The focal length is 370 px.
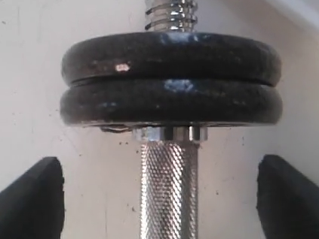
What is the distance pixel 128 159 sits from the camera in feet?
0.695

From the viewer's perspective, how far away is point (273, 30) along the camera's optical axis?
223 millimetres

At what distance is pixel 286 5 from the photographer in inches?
8.58

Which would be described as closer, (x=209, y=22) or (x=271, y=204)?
(x=271, y=204)

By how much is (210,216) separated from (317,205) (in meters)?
0.128

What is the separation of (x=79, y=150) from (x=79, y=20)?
0.250 ft

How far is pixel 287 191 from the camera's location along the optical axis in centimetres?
9.8

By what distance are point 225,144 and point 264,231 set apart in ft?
0.336

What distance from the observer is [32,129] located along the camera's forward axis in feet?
0.690

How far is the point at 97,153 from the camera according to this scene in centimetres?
21.1

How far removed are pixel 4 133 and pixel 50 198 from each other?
4.67 inches

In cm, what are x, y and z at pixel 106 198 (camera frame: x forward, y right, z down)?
(21.0, -2.9, 4.3)

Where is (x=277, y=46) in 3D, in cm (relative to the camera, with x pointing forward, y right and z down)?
(22.2, 7.1, -4.4)

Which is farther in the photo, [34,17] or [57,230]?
[34,17]

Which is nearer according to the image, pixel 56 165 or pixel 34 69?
pixel 56 165

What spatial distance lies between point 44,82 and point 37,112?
1.7 cm

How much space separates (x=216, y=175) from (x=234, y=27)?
8.8cm

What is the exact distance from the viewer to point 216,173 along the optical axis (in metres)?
0.215

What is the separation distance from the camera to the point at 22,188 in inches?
3.71

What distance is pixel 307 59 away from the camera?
8.73 inches

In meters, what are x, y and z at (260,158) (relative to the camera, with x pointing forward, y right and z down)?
(0.216, 0.058, 0.022)
